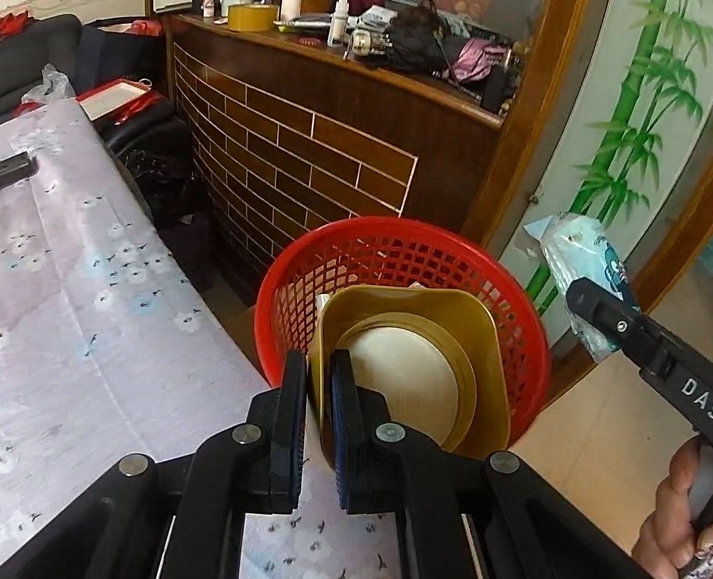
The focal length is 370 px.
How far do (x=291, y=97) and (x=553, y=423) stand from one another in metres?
1.102

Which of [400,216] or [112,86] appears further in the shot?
[112,86]

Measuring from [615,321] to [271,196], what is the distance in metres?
0.763

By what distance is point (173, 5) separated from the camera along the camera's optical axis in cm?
71.8

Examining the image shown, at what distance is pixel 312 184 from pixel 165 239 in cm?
53.1

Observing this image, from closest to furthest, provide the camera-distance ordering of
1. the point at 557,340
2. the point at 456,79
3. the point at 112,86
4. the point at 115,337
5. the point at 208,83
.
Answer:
1. the point at 115,337
2. the point at 456,79
3. the point at 557,340
4. the point at 208,83
5. the point at 112,86

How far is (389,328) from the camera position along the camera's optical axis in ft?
0.435

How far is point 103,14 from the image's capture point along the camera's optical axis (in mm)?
968

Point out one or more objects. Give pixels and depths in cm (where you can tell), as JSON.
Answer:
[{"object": "lilac flowered cloth", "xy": [22, 334], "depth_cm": 20.2}, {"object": "gold paper bowl", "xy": [416, 376], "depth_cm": 12.8}, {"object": "red mesh basket", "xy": [297, 281]}, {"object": "brick-patterned wooden counter", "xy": [321, 155], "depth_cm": 64.2}]

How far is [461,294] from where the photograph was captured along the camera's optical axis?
12.7 cm

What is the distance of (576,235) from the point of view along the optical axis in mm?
174

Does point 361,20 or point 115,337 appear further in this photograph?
point 361,20

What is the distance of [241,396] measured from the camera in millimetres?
224

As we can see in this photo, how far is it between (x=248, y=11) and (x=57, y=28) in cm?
106.4

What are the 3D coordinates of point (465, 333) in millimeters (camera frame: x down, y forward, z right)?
(17, 131, 41)

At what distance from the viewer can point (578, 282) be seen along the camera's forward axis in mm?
166

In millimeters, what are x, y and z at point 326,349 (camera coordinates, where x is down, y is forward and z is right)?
(19, 118, -10)

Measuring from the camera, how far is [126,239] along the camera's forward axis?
0.932 feet
